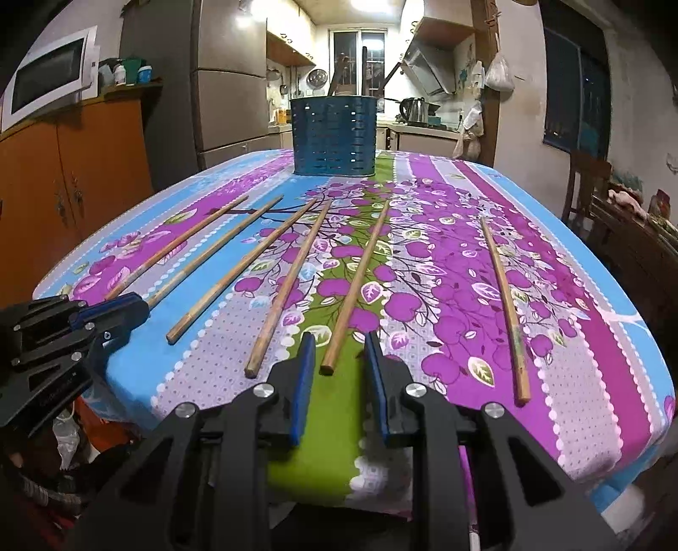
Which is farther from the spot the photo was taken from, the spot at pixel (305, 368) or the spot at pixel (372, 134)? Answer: The spot at pixel (372, 134).
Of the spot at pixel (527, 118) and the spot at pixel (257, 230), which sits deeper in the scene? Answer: The spot at pixel (527, 118).
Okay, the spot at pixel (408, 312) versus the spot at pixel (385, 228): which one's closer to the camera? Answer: The spot at pixel (408, 312).
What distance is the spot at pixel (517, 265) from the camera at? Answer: 19.8 cm.
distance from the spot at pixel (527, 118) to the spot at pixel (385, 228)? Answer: 162.4 cm.
